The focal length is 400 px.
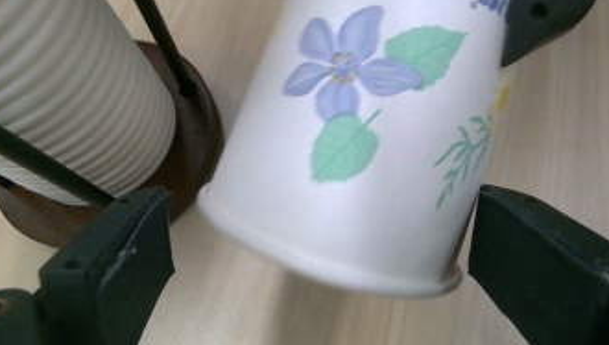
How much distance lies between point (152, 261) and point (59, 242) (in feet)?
0.34

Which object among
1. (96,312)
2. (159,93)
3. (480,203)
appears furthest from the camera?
(159,93)

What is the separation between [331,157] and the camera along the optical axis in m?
0.08

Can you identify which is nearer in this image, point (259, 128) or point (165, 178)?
point (259, 128)

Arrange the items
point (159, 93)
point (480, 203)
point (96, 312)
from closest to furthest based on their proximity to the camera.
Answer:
point (96, 312) < point (480, 203) < point (159, 93)

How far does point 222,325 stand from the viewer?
0.16 m

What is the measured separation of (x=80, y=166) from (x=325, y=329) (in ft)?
0.36

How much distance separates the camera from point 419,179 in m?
0.08

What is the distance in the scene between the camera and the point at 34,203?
0.17 metres

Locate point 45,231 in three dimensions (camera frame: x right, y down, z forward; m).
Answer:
(-0.111, 0.025, 0.163)

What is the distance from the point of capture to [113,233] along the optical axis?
73 millimetres

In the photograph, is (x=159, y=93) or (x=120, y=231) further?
(x=159, y=93)

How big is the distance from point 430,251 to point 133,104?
0.11m

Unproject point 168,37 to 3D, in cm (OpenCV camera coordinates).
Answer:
(-5.3, -5.3, 15.4)

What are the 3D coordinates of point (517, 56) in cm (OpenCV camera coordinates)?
(4.2, -2.3, 8.2)

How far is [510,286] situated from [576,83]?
0.540ft

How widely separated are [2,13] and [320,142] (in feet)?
0.26

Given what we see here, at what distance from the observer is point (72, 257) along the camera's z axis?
65 mm

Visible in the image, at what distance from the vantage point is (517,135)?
0.605 ft

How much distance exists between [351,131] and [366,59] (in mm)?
14

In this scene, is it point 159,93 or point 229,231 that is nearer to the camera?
point 229,231

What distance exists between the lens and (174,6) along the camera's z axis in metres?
0.22

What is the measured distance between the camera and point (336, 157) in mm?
78
